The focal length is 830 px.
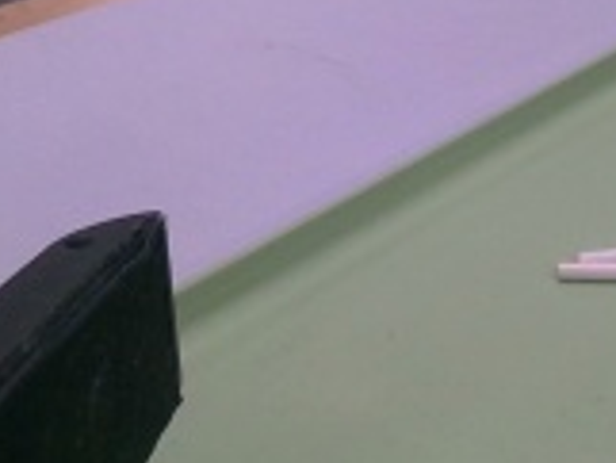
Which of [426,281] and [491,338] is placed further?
[426,281]

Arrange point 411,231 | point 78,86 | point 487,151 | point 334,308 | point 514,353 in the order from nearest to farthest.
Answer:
point 514,353
point 334,308
point 411,231
point 487,151
point 78,86

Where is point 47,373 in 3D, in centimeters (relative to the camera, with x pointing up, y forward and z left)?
(-1.2, 7.5, 2.2)

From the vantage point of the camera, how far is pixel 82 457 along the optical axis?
82 millimetres

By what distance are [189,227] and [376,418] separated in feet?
0.317

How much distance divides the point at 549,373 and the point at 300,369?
6.0 centimetres

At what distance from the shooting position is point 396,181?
0.813 ft

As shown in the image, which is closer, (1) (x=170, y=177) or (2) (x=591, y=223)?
(2) (x=591, y=223)

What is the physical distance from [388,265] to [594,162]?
0.262ft

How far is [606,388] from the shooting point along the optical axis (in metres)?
0.184

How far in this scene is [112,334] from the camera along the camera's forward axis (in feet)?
0.287

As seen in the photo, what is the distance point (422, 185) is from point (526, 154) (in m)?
0.039

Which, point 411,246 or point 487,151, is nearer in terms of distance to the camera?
point 411,246

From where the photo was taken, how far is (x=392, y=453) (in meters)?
0.181

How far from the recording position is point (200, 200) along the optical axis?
0.269 meters

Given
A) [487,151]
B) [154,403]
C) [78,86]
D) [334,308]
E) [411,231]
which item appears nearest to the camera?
[154,403]

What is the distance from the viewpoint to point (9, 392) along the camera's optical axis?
70 millimetres

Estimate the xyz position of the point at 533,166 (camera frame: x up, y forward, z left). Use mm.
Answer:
(21, 257, -72)

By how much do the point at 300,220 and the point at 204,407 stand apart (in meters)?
0.061

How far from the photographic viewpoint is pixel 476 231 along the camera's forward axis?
0.236 m

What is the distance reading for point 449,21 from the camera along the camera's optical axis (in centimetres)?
35.3

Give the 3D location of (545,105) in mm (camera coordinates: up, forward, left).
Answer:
(43, 274, -81)

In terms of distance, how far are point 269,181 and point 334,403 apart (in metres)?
0.098
